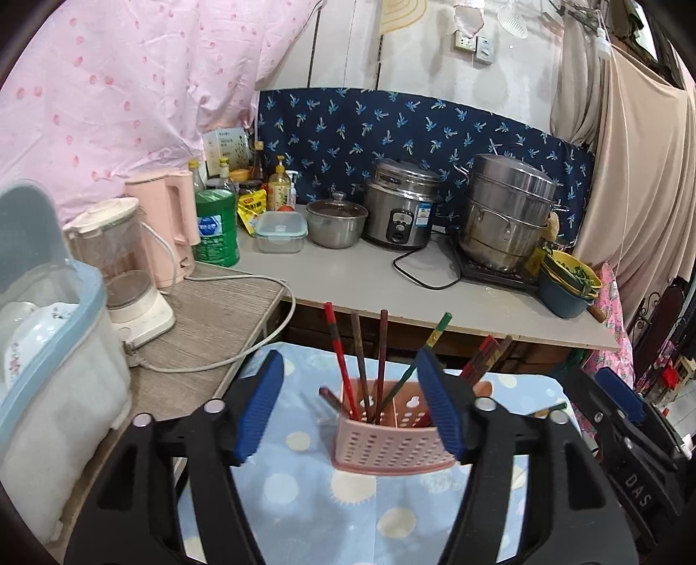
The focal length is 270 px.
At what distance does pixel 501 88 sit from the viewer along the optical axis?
30.87 inches

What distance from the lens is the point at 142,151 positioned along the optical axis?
1.475 feet

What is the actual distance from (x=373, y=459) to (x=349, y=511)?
0.087 m

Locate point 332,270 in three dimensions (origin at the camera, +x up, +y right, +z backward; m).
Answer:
(0.029, -0.042, -0.697)

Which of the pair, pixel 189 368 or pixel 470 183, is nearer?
pixel 189 368

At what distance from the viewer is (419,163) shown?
3.080ft

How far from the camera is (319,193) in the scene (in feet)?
3.711

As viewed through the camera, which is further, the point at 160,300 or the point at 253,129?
the point at 253,129

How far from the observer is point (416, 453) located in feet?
0.887

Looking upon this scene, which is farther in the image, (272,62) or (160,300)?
(272,62)

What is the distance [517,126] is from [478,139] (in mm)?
191

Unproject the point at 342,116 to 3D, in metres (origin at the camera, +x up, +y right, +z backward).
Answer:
(0.636, -0.023, -0.887)

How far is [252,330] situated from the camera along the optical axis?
0.441 meters

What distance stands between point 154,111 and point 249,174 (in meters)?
0.486

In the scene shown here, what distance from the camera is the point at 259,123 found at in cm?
94.6

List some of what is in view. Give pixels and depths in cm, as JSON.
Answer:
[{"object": "pink holder", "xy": [394, 439], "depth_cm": 24.8}]

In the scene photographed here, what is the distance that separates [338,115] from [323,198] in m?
0.377

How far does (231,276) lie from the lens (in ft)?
1.847
